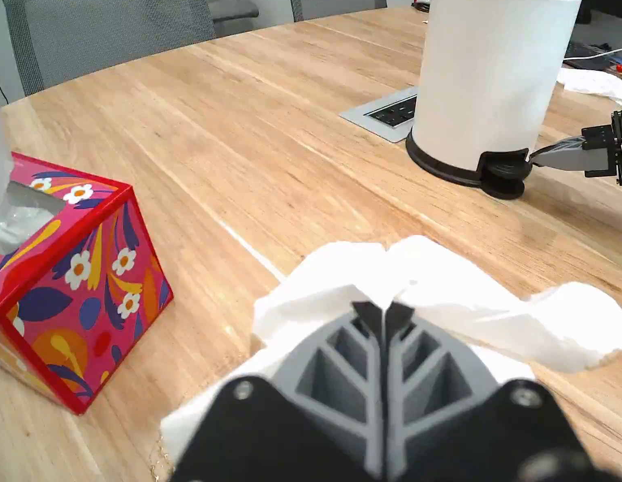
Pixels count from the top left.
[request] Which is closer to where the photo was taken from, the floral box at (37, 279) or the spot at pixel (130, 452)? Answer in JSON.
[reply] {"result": "floral box at (37, 279)"}
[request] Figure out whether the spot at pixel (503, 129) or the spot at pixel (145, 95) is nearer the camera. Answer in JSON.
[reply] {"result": "spot at pixel (503, 129)"}
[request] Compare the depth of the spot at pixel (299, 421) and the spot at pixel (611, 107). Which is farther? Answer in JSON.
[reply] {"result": "spot at pixel (611, 107)"}
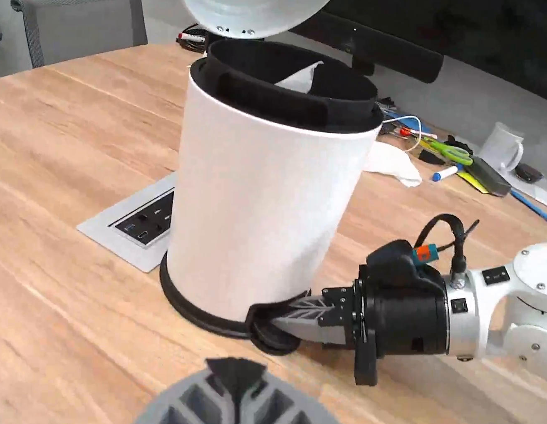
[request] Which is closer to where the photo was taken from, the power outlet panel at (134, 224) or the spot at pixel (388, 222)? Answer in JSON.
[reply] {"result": "power outlet panel at (134, 224)"}
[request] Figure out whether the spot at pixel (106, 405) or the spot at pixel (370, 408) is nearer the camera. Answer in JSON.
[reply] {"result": "spot at pixel (106, 405)"}
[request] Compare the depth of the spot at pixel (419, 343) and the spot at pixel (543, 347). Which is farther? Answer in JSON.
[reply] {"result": "spot at pixel (419, 343)"}
